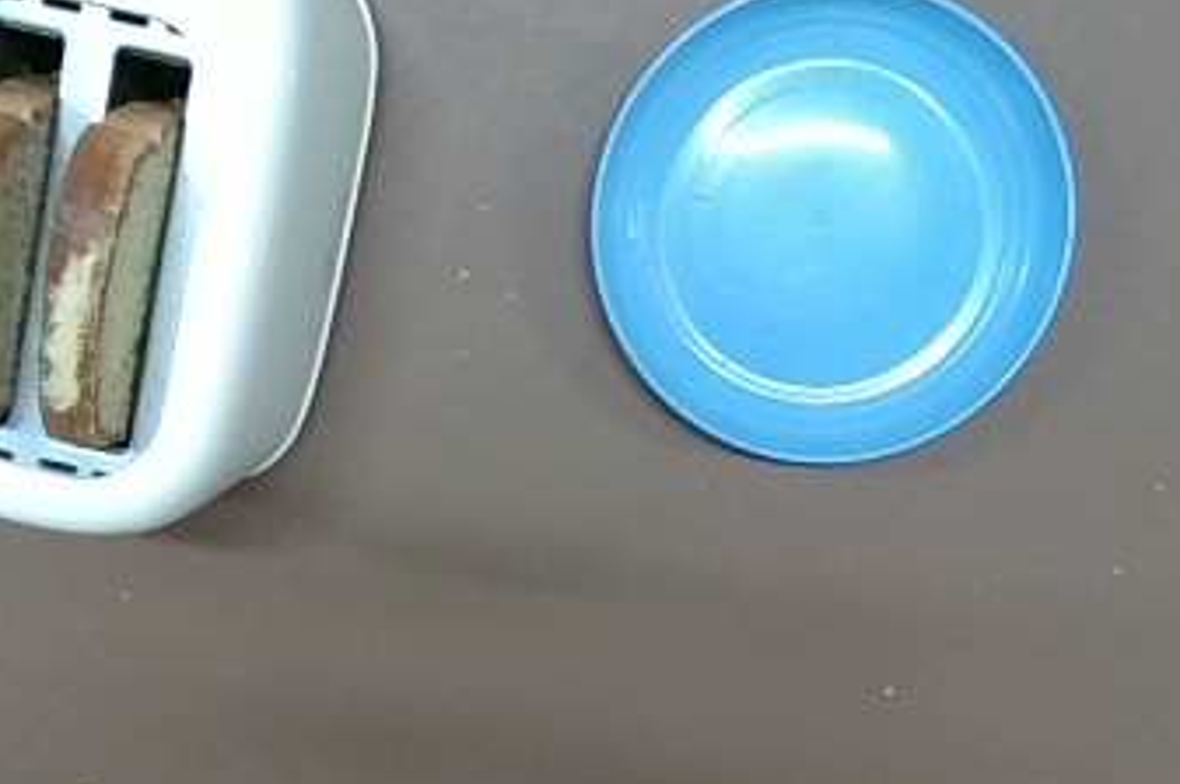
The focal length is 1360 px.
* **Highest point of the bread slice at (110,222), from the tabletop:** 212 mm
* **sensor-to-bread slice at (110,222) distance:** 388 mm
